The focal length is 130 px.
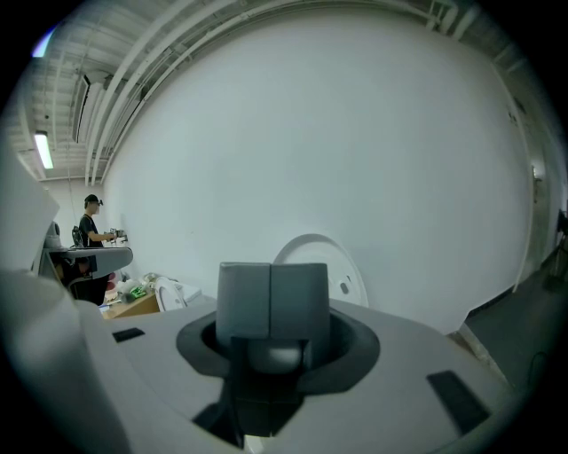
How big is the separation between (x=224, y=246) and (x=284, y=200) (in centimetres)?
39.7

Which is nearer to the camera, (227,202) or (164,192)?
(227,202)

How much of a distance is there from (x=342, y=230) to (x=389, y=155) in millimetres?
364

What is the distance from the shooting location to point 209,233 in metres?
0.699

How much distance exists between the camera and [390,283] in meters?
0.481

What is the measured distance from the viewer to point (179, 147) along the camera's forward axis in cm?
68.7

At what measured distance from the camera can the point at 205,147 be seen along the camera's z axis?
0.628 meters

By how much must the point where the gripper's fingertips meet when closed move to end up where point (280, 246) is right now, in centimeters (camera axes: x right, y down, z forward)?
(0.3, 2.1, 48.2)

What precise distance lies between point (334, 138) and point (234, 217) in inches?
22.20

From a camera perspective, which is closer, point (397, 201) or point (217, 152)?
point (397, 201)

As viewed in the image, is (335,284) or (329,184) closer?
(335,284)

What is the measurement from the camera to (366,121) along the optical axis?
405 mm

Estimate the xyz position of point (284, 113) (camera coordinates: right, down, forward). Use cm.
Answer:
(1.6, -51.6, 49.0)

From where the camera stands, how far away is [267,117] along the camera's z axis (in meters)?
0.513

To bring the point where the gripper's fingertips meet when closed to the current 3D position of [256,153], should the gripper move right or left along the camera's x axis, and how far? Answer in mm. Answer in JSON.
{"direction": "left", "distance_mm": 105}

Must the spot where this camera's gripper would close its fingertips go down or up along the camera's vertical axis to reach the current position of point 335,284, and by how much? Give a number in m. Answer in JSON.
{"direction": "down", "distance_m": 0.136}

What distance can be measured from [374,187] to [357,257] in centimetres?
29.0

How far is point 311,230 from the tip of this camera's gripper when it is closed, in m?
0.456

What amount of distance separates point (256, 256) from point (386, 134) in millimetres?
791

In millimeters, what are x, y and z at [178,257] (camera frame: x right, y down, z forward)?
(-734, 203, 821)

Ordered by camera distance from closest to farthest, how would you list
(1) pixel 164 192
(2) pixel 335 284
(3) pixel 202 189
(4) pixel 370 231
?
(2) pixel 335 284, (4) pixel 370 231, (3) pixel 202 189, (1) pixel 164 192

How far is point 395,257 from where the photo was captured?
46.2cm

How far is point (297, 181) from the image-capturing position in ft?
1.731

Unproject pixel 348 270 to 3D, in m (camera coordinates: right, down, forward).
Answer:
(0.239, 0.144, 0.436)

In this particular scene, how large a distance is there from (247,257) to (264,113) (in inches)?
27.63

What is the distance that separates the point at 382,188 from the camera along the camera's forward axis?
17.33 inches

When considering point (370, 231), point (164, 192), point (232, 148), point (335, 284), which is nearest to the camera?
point (335, 284)
